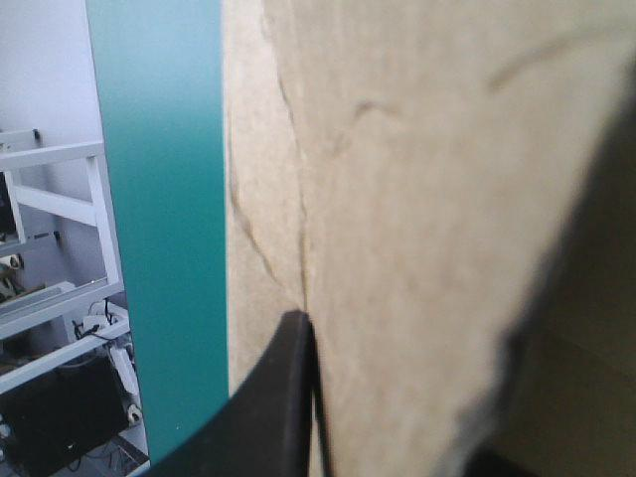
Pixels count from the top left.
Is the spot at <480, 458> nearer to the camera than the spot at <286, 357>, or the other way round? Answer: spot at <480, 458>
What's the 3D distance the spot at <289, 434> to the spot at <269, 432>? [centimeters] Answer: 0.3
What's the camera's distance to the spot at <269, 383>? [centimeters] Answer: 8.3
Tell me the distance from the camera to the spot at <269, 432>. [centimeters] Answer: 6.8
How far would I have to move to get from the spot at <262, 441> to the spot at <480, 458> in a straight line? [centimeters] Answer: 2.8
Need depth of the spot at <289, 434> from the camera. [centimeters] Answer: 6.8
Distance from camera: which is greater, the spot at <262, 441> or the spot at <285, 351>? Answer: spot at <285, 351>
